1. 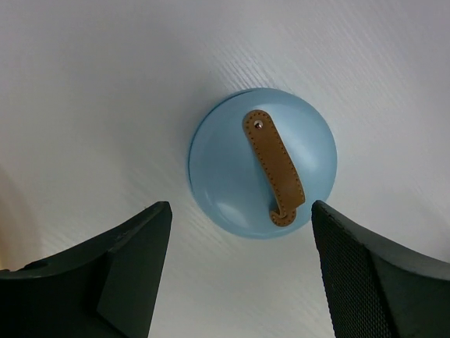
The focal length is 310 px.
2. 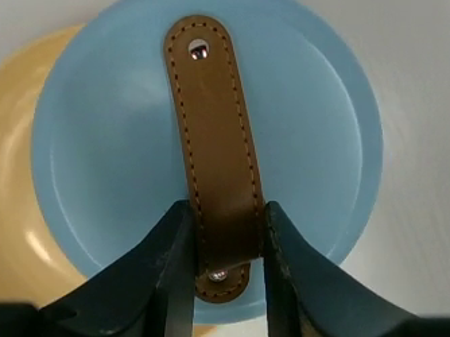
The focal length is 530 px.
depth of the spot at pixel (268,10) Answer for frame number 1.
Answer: It's 20.1 centimeters away.
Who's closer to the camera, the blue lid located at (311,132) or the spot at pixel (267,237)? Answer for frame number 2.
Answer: The spot at pixel (267,237), I think.
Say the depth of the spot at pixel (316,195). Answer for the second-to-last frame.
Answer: 22.1 centimeters.
